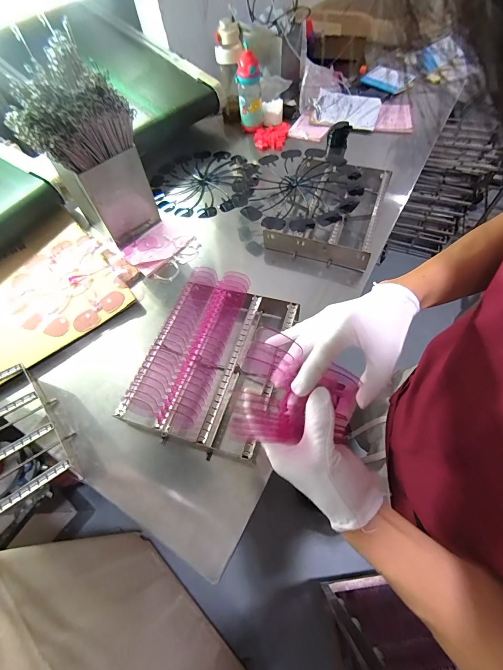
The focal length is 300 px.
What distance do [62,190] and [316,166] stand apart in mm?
683

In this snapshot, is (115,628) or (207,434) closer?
(207,434)

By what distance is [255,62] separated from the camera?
903mm

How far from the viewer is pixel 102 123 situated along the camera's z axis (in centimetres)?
56.1

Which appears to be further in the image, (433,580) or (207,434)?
(207,434)

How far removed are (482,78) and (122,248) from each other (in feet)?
5.32

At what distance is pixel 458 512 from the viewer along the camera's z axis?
0.31m

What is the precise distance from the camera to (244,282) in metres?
0.58

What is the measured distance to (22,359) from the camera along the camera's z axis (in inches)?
24.17

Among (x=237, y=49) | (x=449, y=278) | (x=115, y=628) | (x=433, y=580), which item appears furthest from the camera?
(x=237, y=49)

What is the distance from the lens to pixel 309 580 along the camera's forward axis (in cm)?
105.8

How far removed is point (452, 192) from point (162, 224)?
59.65 inches

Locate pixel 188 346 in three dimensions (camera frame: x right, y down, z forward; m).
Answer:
(-0.114, 0.021, 0.533)

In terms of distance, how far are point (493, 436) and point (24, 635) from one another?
0.59m

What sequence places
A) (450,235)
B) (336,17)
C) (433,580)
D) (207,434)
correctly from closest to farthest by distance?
(433,580) < (207,434) < (336,17) < (450,235)

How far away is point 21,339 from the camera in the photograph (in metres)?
0.64

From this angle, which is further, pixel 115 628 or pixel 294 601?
pixel 294 601

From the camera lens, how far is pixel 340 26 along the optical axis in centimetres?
115.6

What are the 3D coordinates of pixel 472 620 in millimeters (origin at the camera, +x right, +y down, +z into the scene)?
(168, 217, 226)

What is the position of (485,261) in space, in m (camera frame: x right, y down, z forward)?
(0.279, -0.087, 0.353)

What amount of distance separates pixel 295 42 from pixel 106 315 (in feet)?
3.74

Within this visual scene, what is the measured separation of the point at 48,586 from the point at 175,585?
1.562ft

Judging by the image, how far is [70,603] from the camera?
0.55m
